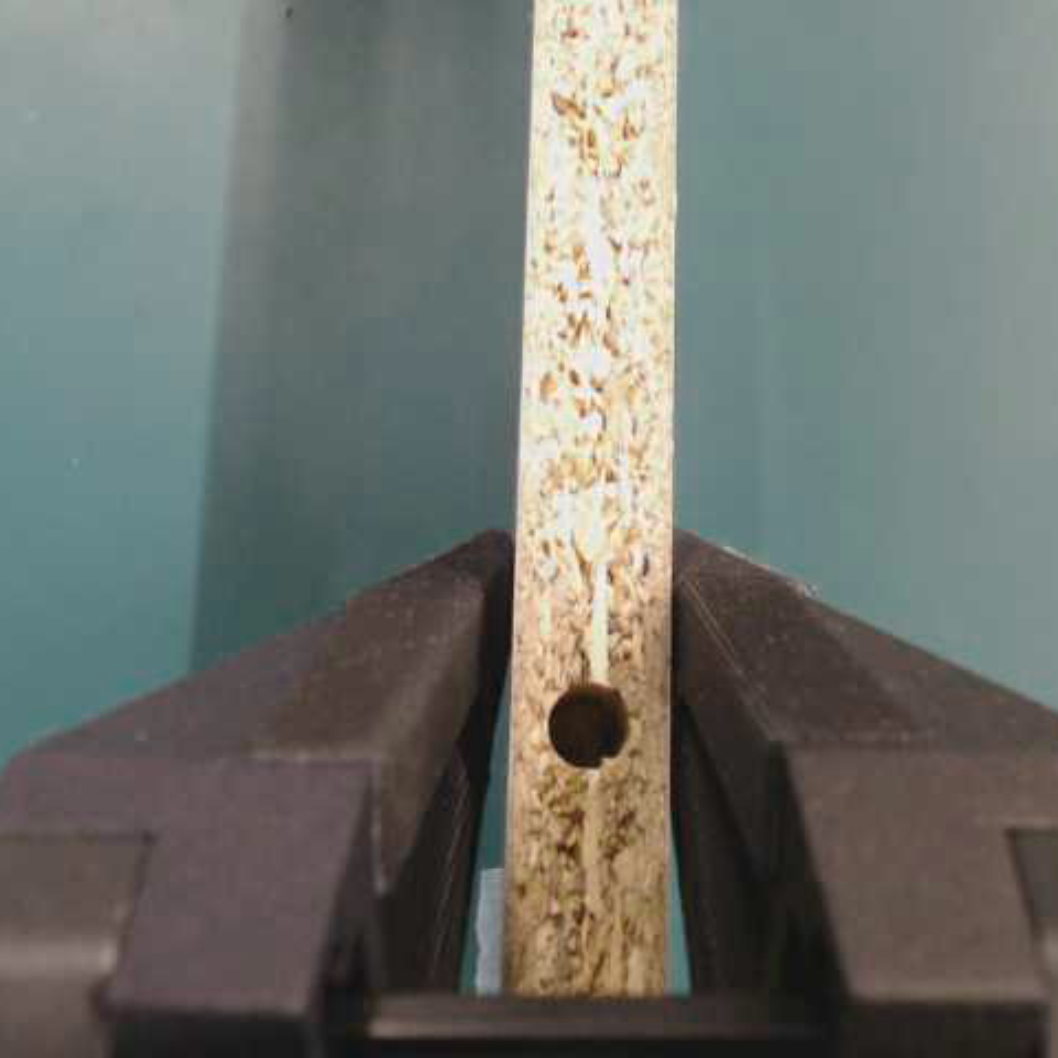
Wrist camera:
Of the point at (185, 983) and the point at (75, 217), the point at (75, 217) is lower.
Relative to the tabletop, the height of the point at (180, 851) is 0.112m.
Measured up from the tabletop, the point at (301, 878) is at 0.114m.
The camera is 0.176m above the tabletop.
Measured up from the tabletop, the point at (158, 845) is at 0.112m.
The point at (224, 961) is 0.118m above the tabletop.
